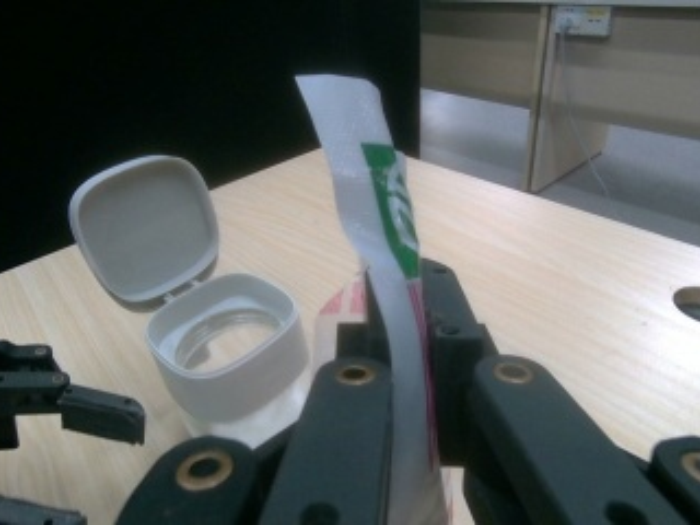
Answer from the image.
Measured across, the lid at [141, 213] comes to 0.073 m.
The lid at [141, 213] appears at a camera distance of 0.257 m.
